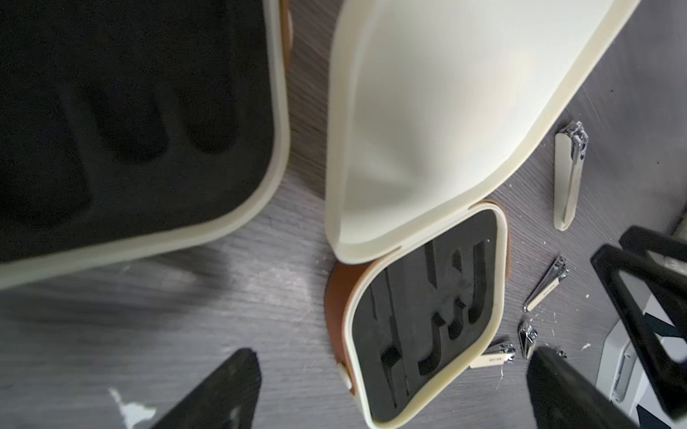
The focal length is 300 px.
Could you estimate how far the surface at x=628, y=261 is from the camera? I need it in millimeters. 144
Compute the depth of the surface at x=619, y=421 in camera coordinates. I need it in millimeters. 60
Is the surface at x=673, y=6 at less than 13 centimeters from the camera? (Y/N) N
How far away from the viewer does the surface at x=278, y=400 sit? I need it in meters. 0.147
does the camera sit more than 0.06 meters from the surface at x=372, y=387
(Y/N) Y
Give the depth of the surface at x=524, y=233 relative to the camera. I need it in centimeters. 21.0
